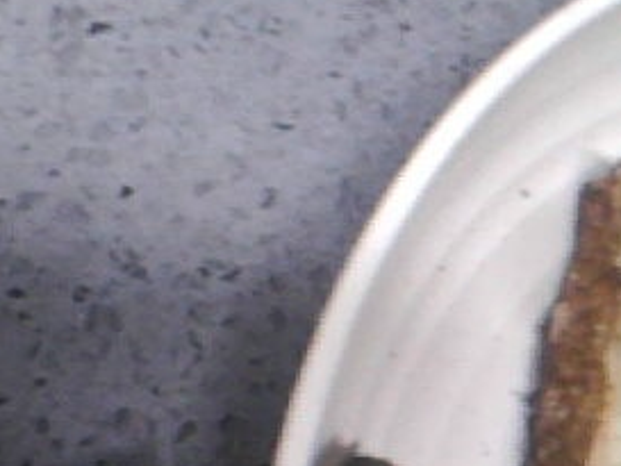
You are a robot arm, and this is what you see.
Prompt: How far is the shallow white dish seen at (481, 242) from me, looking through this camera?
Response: 14.2 cm

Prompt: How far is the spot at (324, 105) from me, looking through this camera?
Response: 14.8 cm

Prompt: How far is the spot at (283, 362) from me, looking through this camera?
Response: 13.6 cm

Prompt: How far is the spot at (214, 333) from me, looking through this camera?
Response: 13.4 cm

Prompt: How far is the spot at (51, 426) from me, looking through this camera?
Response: 12.4 cm

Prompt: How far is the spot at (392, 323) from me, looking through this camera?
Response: 12.9 cm

